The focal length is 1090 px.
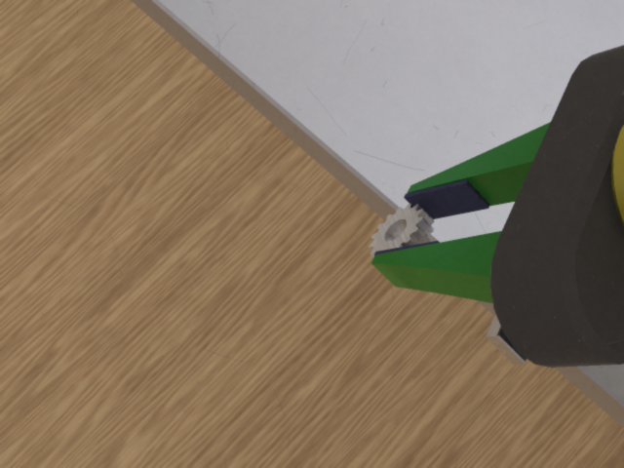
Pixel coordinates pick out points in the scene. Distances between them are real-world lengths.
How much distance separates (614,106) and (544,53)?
0.788ft

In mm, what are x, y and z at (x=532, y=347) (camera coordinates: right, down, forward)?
(71, 37, 354)

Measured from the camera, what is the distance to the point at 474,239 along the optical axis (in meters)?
0.41

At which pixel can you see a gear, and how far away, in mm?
(403, 229), 468 mm

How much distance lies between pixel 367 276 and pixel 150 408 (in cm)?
30.1

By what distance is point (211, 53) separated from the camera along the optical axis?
603 mm

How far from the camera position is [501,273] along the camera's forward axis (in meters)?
0.35

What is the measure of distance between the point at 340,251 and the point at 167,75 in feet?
1.09

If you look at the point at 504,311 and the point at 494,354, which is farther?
the point at 494,354

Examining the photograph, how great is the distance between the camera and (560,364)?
359 millimetres

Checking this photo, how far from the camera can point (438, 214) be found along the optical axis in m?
0.47

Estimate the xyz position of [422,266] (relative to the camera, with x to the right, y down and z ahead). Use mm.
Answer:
(42, 12, 418)

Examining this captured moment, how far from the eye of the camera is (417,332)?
1304 mm

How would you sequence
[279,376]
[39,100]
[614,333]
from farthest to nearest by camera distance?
[39,100], [279,376], [614,333]

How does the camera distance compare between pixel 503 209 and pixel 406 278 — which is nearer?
pixel 406 278

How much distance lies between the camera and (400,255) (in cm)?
43.5

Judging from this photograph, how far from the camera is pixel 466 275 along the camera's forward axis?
39.5cm

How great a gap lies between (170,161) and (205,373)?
27.9 centimetres
